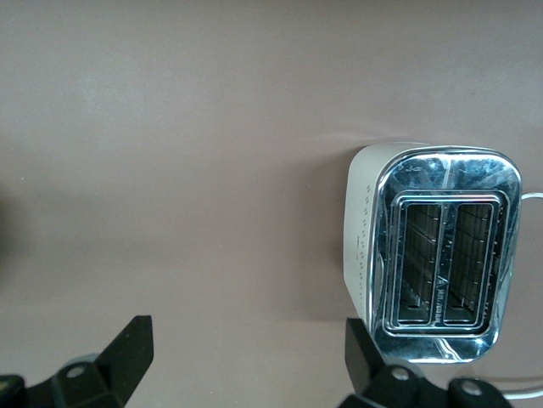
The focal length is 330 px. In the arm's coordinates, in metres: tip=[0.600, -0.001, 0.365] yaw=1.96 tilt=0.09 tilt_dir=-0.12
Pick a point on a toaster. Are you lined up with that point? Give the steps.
Toaster: at (433, 212)
Where the gripper would land: (274, 199)
Error right in the picture ~ 0.177 m
Error up in the picture ~ 0.014 m, ignoring height (the point only appears below the landing spot because of the viewpoint)
Picture right, in the arm's axes = (cos(yaw), sin(yaw)) = (cos(1.96), sin(1.96)) = (-0.379, 0.925)
Picture up, in the arm's axes = (-sin(yaw), cos(yaw)) = (-0.925, -0.379)
Move = error right * picture right + error up * picture up = 0.177 * (-0.379, 0.925) + 0.014 * (-0.925, -0.379) = (-0.080, 0.158) m
Target = tip + move = (0.600, -0.001) + (-0.080, 0.158) = (0.520, 0.157) m
Distance to move = sqrt((-0.080)**2 + 0.158**2) = 0.177 m
Lined up (within 0.02 m)? 0.177 >= 0.02, so no
